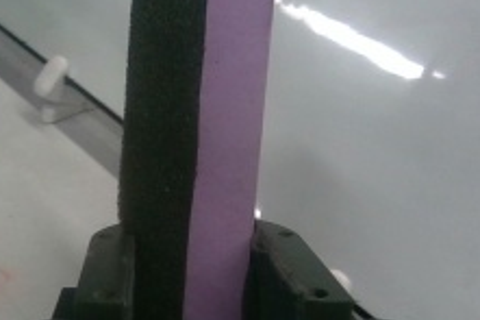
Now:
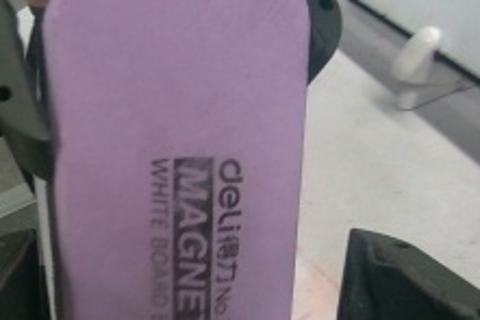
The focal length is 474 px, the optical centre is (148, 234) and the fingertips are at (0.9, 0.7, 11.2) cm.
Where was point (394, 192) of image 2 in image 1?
[45, 191]
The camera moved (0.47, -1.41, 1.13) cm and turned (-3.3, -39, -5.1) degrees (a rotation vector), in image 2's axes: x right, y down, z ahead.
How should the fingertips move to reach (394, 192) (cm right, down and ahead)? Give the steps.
Same point in image 1: (45, 191)
Lens distortion: small
With the camera's turn undone = (45, 191) rotated by (3.3, 39, 5.1) degrees = (393, 163)
Shift in y = 163 - 192 = -29 px
Pixels from centre = 163 - 234 = -71 px
Depth = (focal length * move down - pixels from centre * move ahead) / shift = (474 * (-1.41) - (-71) * 1.13) / (-29) = (-668.34 - (-80.23)) / (-29) = -588.11 / (-29) = 20.3 cm
Right of the camera = (x - centre x) * depth / focal length = (394 - 148) * 20.3 / 474 = 10.5 cm
Down from the camera = (y - centre y) * depth / focal length = (192 - 234) * 20.3 / 474 = -1.8 cm
From the fingertips = (right, down, depth) - fingertips = (10.5, -1.8, 20.3) - (0.9, 0.7, 11.2) = (9.6, -2.5, 9.1) cm
If I closed now, would that point be between the fingertips? no
